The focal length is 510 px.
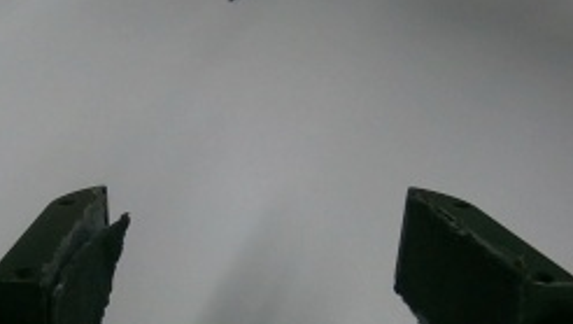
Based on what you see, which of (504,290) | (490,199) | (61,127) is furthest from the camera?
(490,199)

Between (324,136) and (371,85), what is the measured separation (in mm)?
44

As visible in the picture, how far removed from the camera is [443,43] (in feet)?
0.947

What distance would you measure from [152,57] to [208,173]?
72 mm

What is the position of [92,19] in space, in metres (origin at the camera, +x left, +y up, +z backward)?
(0.098, 0.072, -0.247)

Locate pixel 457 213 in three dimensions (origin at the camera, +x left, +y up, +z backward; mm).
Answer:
(-29, -9, -91)

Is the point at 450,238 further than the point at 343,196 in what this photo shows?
No

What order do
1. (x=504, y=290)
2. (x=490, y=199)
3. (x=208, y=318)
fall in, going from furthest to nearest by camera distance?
(x=490, y=199)
(x=208, y=318)
(x=504, y=290)

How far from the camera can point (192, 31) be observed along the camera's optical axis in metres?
0.256

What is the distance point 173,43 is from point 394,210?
0.432ft

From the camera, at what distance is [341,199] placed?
0.212 metres

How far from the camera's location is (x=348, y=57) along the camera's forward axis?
26.6cm

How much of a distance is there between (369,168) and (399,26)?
0.103 metres

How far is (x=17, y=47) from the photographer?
8.91 inches

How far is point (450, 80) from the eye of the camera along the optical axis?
271mm

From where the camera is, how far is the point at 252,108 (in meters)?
0.232

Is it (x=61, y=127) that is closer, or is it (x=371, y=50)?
(x=61, y=127)

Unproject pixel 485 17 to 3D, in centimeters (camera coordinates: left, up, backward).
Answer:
(-11.1, 8.1, -31.0)

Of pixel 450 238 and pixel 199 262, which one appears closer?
pixel 450 238

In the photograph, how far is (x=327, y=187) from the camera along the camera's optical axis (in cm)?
21.4

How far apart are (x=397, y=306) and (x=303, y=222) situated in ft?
0.150

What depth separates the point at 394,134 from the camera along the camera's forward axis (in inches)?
9.48

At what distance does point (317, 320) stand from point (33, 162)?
12.6 cm
